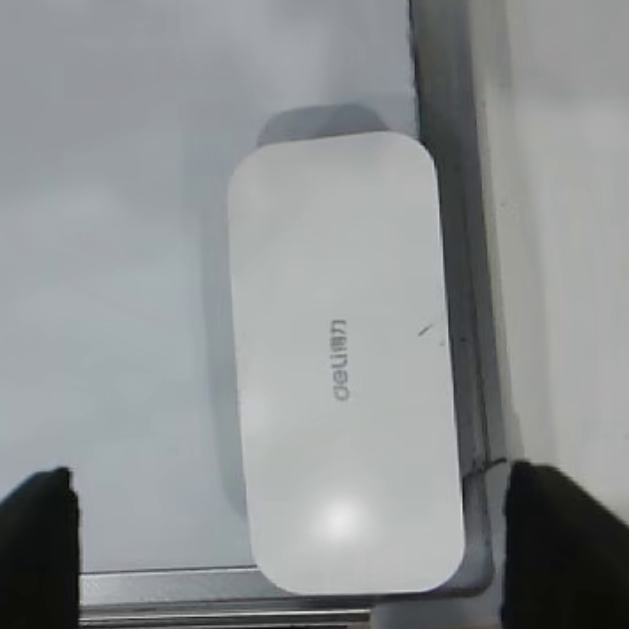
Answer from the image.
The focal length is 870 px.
Prompt: find the forward offset of the eraser at (344,390) from the fingertips along the gripper's axis
(in cm)
Response: around 11.9 cm

Prompt: You're trying to reach the eraser at (344,390). Move left or right?
Response: right

